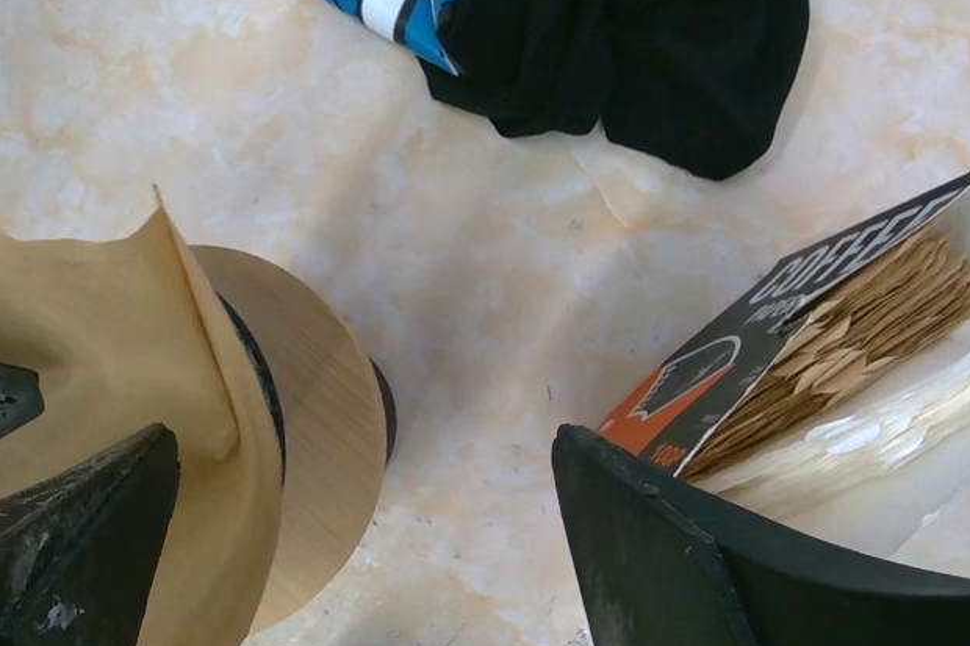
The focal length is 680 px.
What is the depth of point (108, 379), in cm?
15.5
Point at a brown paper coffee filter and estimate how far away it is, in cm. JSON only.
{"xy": [89, 312], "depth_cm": 14.6}
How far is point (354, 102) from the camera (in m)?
0.355
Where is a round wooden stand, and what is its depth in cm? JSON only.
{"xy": [338, 409], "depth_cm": 19.6}
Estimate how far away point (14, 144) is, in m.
0.386
